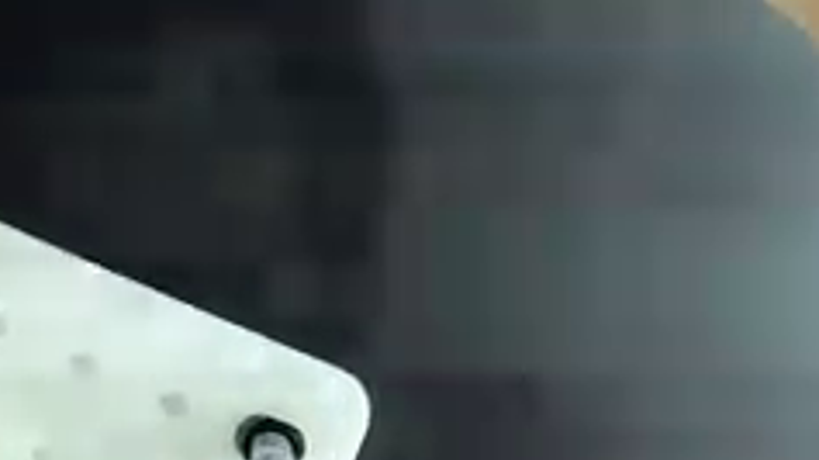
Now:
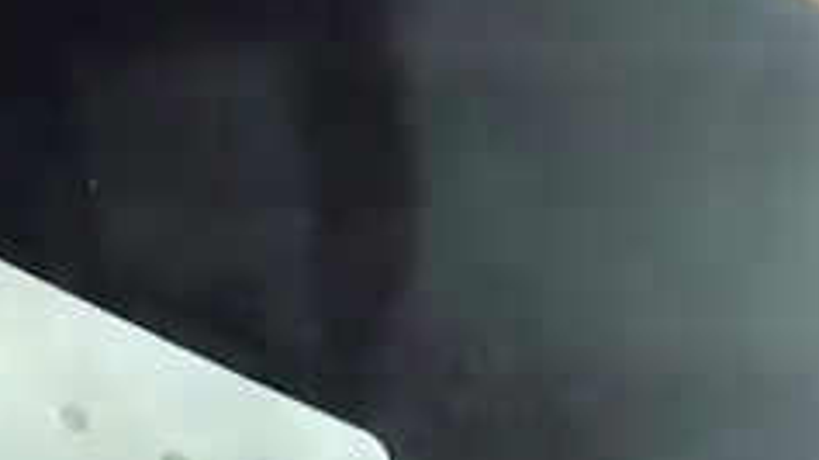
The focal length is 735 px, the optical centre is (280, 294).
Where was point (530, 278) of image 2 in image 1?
[488, 234]
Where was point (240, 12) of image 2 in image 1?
[219, 5]
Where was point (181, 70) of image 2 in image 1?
[169, 57]
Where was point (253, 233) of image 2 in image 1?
[239, 198]
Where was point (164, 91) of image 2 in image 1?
[154, 76]
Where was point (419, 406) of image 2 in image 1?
[400, 355]
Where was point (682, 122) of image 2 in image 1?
[622, 94]
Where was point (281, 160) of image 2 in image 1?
[261, 134]
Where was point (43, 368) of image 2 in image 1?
[54, 322]
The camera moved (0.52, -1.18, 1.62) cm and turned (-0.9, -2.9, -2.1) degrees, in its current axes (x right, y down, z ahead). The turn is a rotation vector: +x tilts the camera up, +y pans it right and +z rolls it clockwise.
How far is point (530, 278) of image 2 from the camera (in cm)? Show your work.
Match in image 1: (488, 234)
Lens distortion: too large to triangulate
Estimated depth ≈ 15.4 cm
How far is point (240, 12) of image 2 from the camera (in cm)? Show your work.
Match in image 1: (219, 5)
Lens distortion: too large to triangulate
Estimated depth ≈ 14.8 cm
